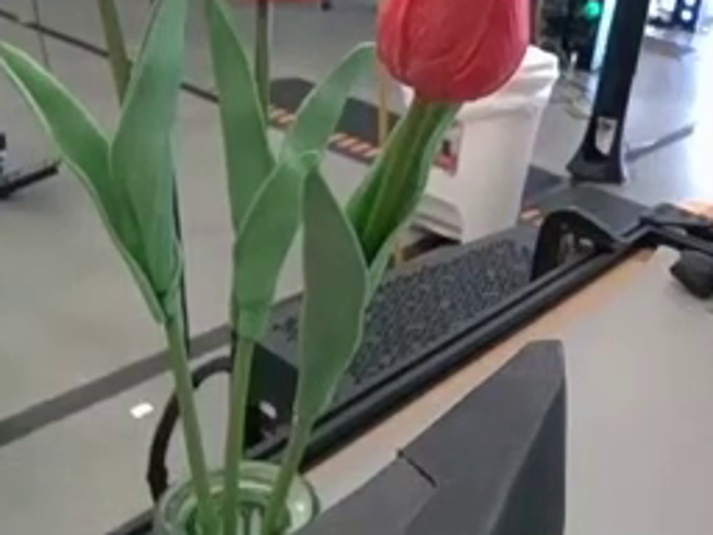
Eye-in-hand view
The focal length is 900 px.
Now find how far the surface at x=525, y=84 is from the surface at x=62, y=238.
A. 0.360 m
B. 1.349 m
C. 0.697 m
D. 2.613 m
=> B. 1.349 m
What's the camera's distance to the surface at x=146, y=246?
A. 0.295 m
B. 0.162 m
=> A. 0.295 m
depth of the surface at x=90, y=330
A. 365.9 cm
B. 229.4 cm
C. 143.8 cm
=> B. 229.4 cm
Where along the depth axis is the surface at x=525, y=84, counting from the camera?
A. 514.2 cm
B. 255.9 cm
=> B. 255.9 cm
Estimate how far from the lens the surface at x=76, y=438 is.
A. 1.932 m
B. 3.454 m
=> A. 1.932 m
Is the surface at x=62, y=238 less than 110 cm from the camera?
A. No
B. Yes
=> A. No
